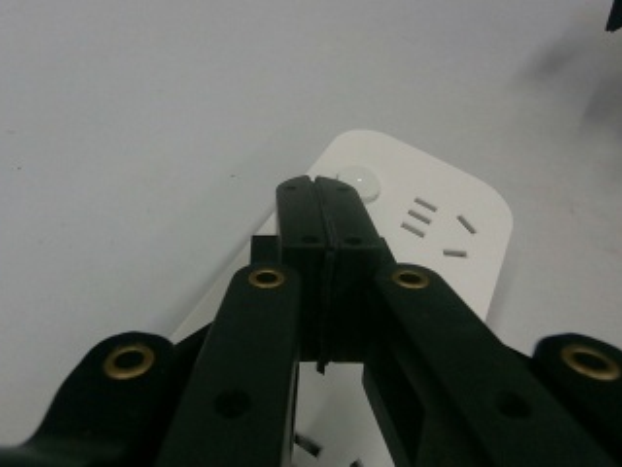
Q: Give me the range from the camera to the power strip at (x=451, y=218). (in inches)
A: 5.6
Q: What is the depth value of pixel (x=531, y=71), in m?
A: 0.276
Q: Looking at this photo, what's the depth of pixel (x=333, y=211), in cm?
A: 9.5
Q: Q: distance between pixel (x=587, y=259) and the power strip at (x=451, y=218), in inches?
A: 3.3
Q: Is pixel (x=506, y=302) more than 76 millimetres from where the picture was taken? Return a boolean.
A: true
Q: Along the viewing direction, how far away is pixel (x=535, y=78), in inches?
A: 10.7
